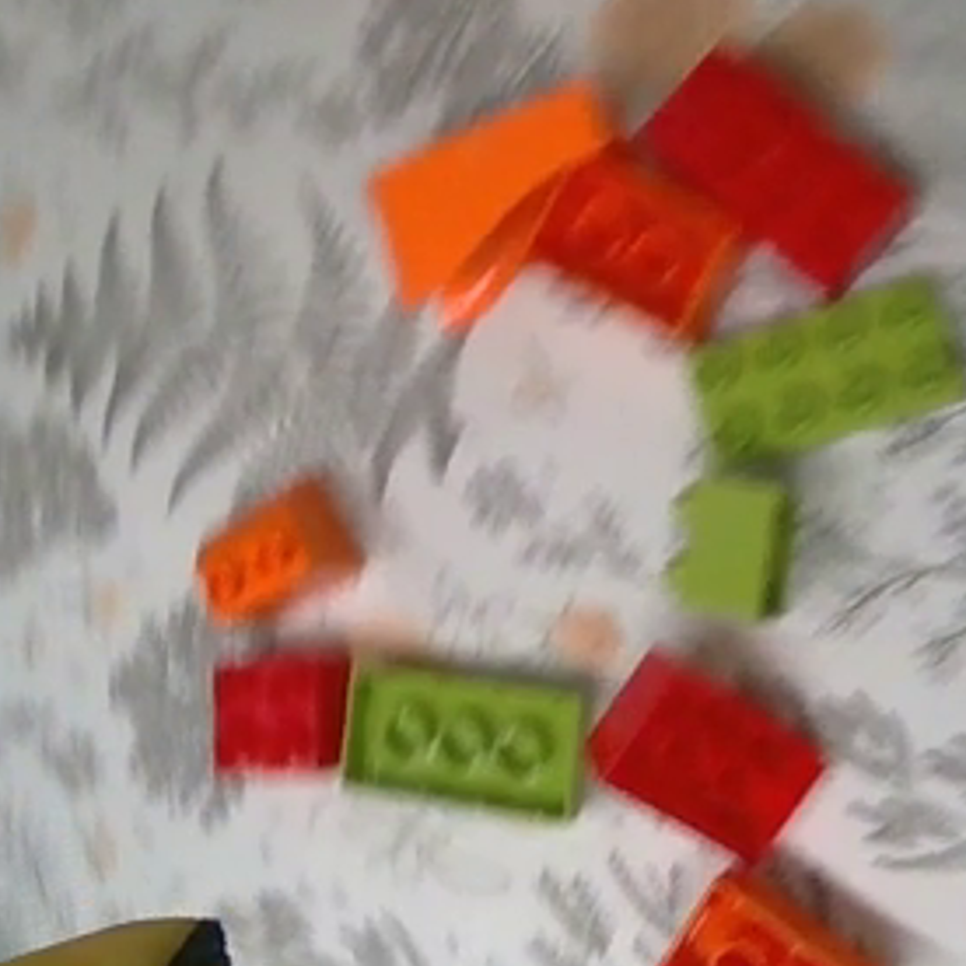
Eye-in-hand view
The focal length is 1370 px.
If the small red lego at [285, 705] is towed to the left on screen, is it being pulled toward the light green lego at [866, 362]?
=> no
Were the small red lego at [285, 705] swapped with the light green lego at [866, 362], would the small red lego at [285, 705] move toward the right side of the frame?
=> yes
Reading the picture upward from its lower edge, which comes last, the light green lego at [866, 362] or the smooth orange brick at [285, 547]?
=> the light green lego
